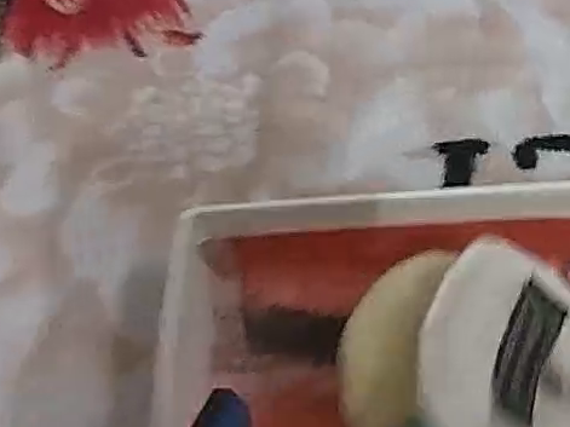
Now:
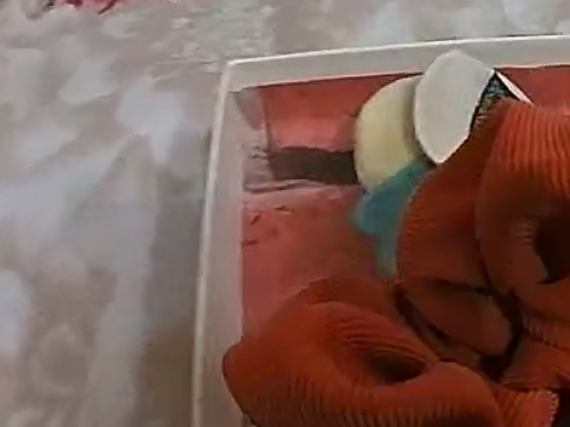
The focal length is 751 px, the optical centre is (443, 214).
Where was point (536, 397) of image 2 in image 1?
moved
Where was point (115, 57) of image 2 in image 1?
[63, 146]
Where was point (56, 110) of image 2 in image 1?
out of view
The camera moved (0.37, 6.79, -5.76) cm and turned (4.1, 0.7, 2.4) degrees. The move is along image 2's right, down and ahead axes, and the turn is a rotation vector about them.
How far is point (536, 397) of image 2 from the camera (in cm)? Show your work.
Match in image 1: it moved, so can't triangulate
Estimated depth ≈ 9.3 cm
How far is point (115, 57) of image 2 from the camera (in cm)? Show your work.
Match in image 1: (63, 146)
Lens distortion: too large to triangulate
Estimated depth ≈ 30.4 cm
